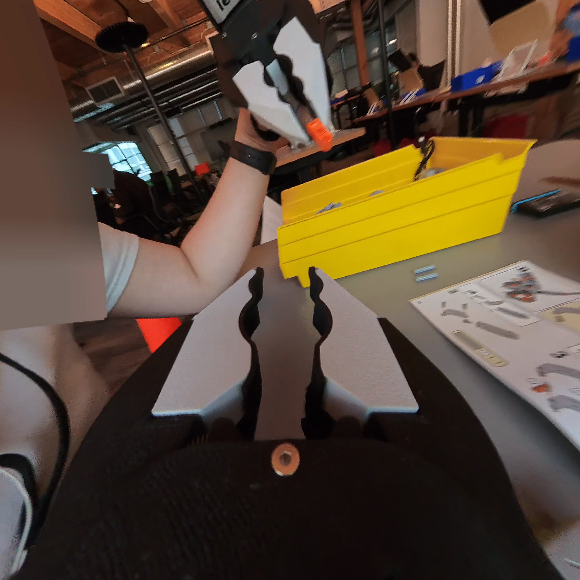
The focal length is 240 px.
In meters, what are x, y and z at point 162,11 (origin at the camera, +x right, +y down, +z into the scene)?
(-2.039, -4.478, 3.906)

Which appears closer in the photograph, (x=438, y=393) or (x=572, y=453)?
(x=438, y=393)

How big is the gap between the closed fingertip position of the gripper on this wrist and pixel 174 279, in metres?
0.245

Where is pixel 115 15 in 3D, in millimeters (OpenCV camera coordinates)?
(-2959, -4653, 4121)

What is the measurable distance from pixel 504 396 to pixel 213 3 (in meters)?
0.379

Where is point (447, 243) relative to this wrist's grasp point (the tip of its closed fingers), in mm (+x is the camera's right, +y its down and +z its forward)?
(206, -47, 163)

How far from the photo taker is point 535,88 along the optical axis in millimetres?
1518

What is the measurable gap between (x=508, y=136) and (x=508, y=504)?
370.2 cm

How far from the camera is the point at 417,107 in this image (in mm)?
2702

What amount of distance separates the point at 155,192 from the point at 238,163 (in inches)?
123.45

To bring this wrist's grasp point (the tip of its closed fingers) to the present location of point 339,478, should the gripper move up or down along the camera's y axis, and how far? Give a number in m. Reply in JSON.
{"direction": "down", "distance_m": 0.050}

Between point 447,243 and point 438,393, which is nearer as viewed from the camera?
point 438,393

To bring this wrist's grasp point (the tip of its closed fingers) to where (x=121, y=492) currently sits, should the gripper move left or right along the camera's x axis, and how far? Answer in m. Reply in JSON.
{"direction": "left", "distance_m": 0.030}

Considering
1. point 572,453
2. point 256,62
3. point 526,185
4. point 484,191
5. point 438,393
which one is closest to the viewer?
point 438,393

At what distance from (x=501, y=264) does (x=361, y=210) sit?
16.2cm

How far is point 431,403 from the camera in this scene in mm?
65

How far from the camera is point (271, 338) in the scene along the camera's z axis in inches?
11.37

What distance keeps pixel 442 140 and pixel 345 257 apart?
271 millimetres

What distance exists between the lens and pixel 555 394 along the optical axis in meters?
0.142

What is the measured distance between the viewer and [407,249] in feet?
1.047

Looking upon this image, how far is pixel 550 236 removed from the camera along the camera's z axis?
277mm

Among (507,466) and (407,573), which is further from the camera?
(507,466)

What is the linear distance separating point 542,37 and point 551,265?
2.372m

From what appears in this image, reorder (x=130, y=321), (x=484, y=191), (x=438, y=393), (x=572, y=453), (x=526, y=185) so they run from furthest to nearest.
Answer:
1. (x=130, y=321)
2. (x=526, y=185)
3. (x=484, y=191)
4. (x=572, y=453)
5. (x=438, y=393)

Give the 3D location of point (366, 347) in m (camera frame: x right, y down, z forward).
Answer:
(0.026, 0.019, 0.081)

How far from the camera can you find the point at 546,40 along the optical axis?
1.503 meters

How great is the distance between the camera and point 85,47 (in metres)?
4.335
